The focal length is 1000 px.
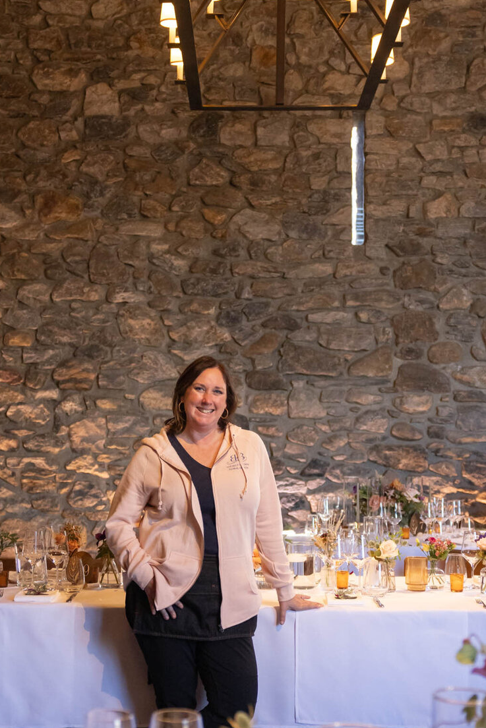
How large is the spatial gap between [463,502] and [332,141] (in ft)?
8.65

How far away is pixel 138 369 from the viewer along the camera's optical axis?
22.5 feet

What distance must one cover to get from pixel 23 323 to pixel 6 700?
13.1ft

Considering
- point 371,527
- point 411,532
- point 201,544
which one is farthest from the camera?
point 411,532

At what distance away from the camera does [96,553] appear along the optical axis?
3.99 meters

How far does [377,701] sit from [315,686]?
21 cm

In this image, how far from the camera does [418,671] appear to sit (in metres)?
3.25

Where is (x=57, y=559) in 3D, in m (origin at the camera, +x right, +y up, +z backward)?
(-0.71, -0.76, -3.83)

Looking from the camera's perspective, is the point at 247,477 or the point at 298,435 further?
the point at 298,435

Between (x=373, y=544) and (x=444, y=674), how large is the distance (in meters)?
0.57

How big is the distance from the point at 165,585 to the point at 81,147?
4.56 metres

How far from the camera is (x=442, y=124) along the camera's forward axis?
691 cm

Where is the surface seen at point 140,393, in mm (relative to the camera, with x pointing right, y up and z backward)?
(-705, -206, -6858)

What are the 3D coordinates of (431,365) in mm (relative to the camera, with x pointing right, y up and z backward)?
(1298, -10, -6822)

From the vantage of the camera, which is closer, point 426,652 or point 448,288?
point 426,652

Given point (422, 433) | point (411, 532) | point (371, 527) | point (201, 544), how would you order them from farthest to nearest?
1. point (422, 433)
2. point (411, 532)
3. point (371, 527)
4. point (201, 544)

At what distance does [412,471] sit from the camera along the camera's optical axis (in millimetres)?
6760

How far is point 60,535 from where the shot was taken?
4058mm

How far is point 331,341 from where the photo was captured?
22.5 feet

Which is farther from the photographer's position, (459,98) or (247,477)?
(459,98)

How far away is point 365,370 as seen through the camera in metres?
6.83

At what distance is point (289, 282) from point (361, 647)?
3.90m

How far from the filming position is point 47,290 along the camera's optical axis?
6.93 m
